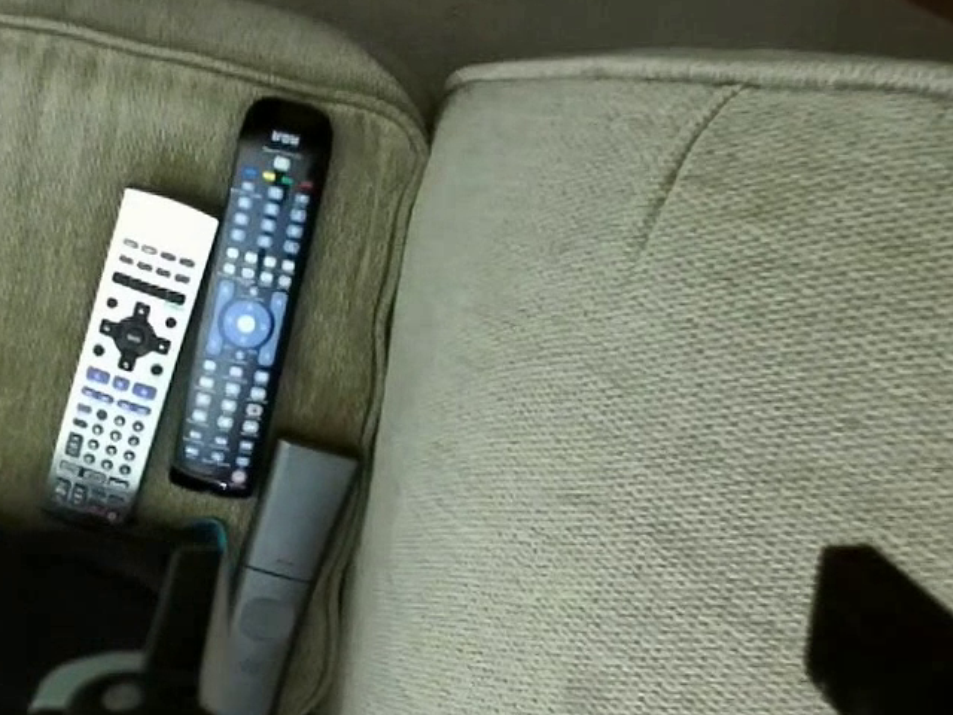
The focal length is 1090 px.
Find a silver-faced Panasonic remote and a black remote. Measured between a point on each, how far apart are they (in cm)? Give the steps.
Silver-faced Panasonic remote: pixel (157, 268), depth ~ 57.7 cm
Black remote: pixel (262, 246), depth ~ 57.2 cm
Gap in the image plane ~ 5.7 cm
Depth gap = 57.7 - 57.2 = 0.5 cm
Distance = sqrt(gap in the image plane**2 + depth gap**2) = sqrt(5.7**2 + 0.5**2) = 5.7 cm
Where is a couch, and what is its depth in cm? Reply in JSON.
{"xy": [760, 306], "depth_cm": 33.6}
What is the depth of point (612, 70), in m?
0.422
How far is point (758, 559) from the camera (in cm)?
33.5
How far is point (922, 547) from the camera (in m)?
0.317
